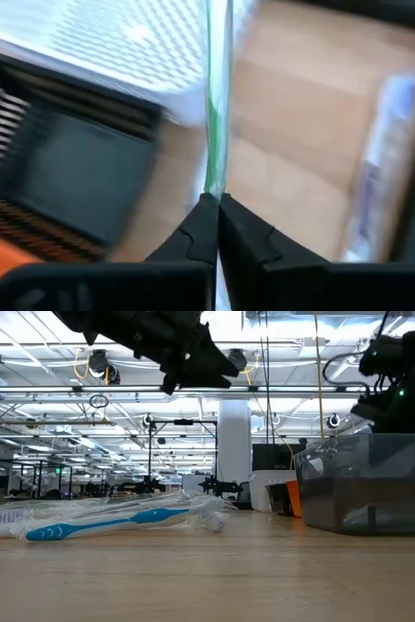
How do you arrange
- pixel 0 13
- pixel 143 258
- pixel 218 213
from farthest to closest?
pixel 0 13 > pixel 143 258 > pixel 218 213

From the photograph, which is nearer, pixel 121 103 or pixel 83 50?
pixel 121 103

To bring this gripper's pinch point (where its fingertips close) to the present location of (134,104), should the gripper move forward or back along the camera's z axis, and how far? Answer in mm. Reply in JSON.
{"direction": "forward", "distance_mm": 56}

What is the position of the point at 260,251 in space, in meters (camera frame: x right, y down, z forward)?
(0.012, 0.021, 0.063)

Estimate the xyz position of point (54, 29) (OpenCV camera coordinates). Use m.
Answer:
(-0.137, -0.112, 0.238)

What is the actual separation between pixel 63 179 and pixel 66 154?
2.0 cm

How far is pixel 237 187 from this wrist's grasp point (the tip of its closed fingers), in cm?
9.5

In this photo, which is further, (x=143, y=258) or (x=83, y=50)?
(x=83, y=50)

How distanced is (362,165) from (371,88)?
58mm

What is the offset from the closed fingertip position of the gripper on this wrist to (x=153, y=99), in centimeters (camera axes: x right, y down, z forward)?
(-3.4, -5.1, 4.9)

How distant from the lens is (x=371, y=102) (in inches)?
8.18

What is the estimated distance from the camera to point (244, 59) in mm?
224

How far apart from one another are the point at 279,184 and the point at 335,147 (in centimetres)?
4.8

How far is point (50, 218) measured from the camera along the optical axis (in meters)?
0.204

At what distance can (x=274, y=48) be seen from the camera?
0.223 metres

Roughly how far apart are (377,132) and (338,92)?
39 mm

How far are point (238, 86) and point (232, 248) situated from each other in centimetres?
16.2

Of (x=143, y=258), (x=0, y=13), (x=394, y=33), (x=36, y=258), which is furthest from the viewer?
(x=0, y=13)

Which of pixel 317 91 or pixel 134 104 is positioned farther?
pixel 317 91

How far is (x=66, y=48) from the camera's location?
0.235 m

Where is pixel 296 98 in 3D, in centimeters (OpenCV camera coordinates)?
(6.6, -4.3, 21.3)

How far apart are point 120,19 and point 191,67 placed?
81 millimetres

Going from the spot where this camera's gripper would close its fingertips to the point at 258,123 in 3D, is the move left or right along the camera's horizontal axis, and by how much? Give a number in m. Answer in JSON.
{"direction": "right", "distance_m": 0.035}

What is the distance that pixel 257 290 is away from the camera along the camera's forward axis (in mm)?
61

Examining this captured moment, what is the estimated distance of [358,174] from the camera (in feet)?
0.649

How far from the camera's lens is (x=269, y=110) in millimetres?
212

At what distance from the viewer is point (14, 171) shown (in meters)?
0.217
